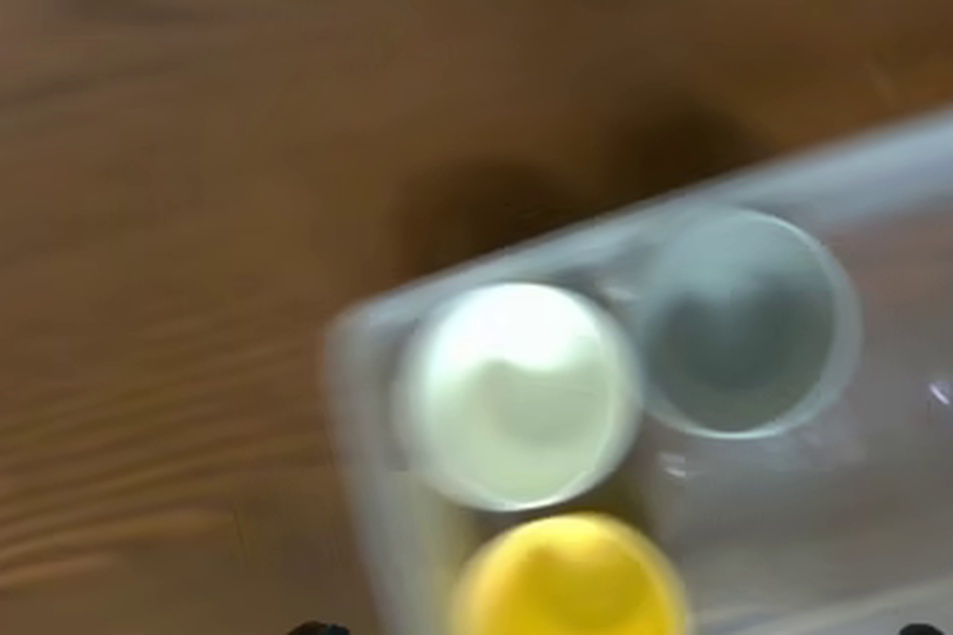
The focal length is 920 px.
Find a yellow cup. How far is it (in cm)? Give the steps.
Position in the image: (568, 599)
Edges: (452, 629), (686, 629)
Size in the image = 686 - 452 = 234 px
Actual size ≈ 8.0 cm
Depth = focal length × actual size / size in the image = 920 × 8.0 / 234 = 31.5 cm
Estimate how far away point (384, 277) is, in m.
0.420
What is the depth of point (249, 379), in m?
0.422
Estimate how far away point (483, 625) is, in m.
0.308
